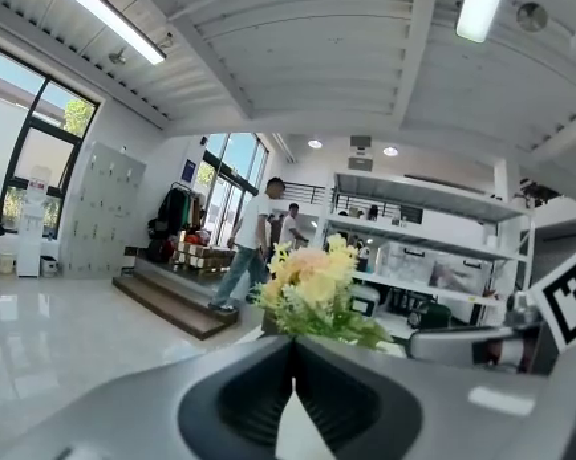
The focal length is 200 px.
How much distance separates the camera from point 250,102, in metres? Approx. 2.441 metres.
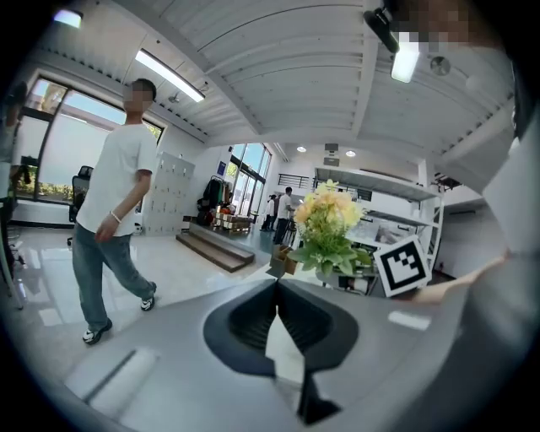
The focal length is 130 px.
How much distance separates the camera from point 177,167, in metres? Approx. 2.372 metres.
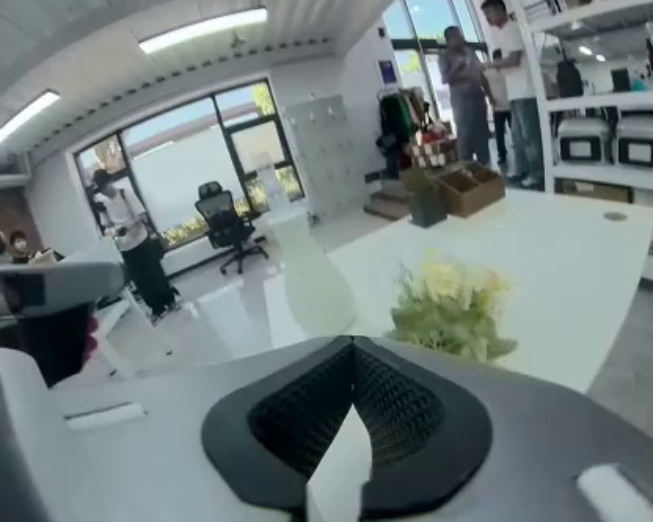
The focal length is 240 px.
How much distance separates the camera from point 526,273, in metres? Approx. 0.308 metres.
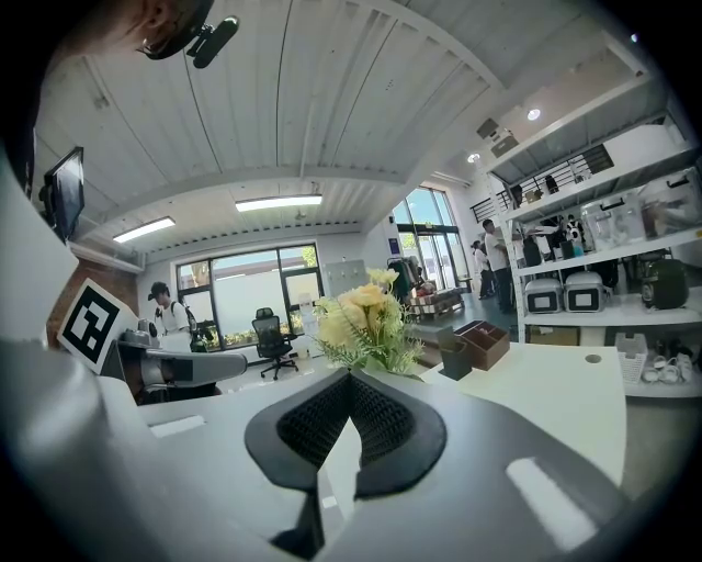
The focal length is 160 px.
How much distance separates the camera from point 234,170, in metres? Approx. 1.537 metres.
